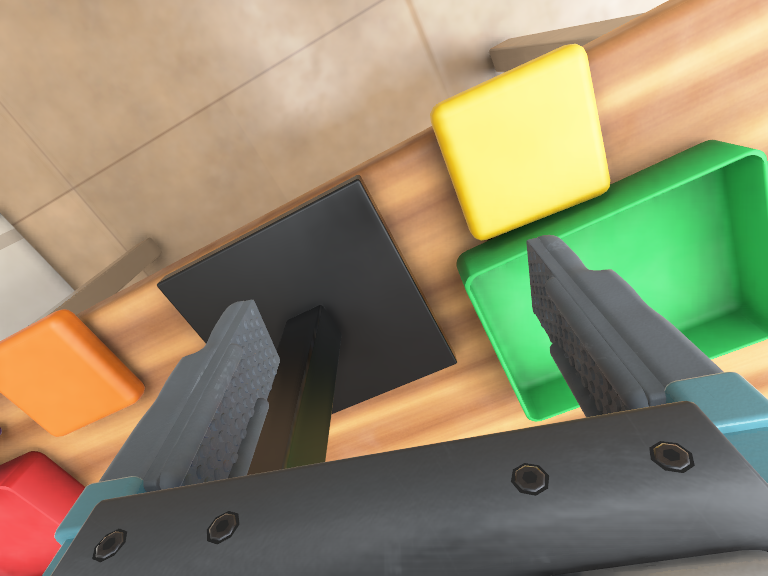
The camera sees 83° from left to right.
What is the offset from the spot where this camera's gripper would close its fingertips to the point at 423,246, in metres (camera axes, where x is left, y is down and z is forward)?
(-0.024, -0.035, 0.149)

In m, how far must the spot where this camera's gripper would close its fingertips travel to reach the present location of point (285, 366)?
0.124

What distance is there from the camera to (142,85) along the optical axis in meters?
0.955

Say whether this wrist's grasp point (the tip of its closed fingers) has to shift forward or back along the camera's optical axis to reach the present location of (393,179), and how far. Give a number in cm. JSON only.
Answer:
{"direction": "forward", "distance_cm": 12.7}

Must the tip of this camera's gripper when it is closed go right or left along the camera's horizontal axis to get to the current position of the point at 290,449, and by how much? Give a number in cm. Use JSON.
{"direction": "left", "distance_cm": 4.5}

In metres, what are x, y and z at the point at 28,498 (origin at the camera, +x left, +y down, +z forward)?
(0.298, 0.176, 0.361)

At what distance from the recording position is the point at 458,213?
0.292 meters

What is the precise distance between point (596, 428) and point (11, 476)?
0.474m

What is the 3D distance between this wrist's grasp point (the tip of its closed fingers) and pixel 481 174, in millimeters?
139

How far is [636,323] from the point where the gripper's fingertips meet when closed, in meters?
0.079

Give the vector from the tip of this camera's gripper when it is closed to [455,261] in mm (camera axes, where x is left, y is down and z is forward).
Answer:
(-47, -25, 155)

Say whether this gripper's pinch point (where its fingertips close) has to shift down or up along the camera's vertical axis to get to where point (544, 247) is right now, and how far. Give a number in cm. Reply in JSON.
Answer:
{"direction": "up", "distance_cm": 1.8}

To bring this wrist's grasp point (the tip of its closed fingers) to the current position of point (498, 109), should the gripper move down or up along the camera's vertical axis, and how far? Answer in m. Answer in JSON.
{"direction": "up", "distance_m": 0.106}

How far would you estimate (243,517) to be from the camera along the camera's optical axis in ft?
0.203

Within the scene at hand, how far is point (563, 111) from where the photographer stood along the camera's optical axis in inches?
9.54

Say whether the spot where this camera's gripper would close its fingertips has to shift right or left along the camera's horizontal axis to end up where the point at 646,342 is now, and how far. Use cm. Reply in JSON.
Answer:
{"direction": "right", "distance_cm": 4.9}

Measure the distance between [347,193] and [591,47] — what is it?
169mm

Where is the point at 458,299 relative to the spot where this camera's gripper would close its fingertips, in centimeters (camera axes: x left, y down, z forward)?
(-5.2, 0.3, 16.9)

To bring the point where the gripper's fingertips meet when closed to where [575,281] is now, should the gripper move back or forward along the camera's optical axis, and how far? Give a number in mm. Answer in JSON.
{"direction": "back", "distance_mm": 41}

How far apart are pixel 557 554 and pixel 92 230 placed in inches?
51.97
